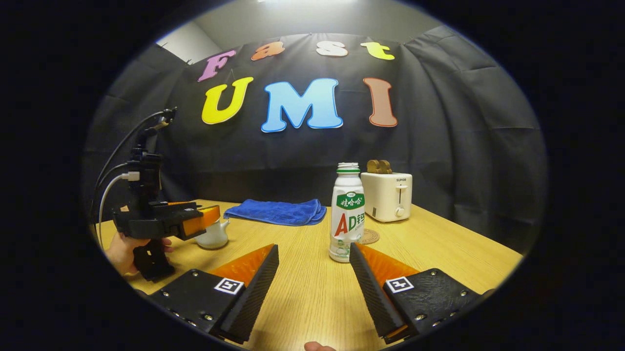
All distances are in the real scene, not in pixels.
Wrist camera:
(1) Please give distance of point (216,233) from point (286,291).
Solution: 21.1 centimeters
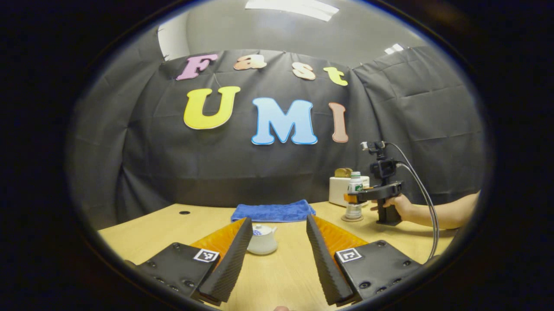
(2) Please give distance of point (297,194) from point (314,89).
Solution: 83.2 centimeters
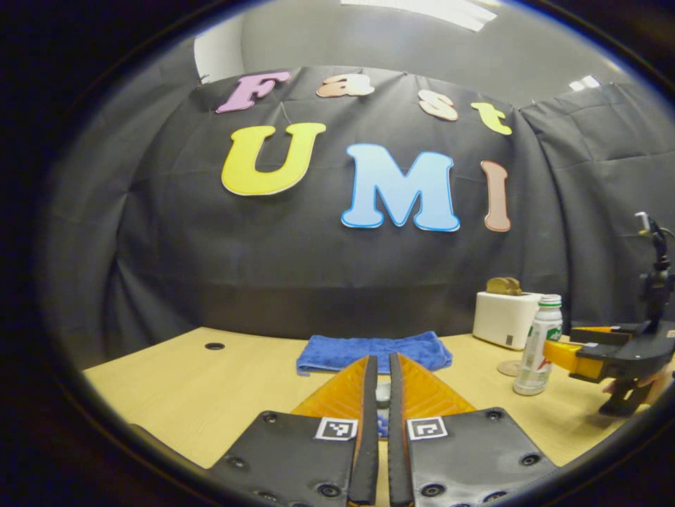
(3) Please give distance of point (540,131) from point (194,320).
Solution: 185.4 centimeters
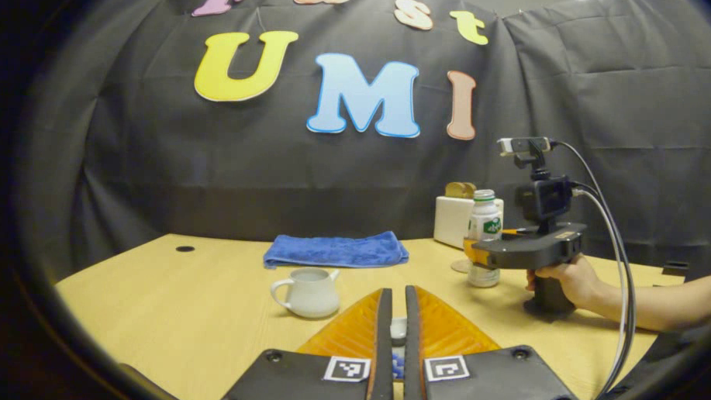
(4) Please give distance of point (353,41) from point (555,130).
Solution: 91.2 centimeters
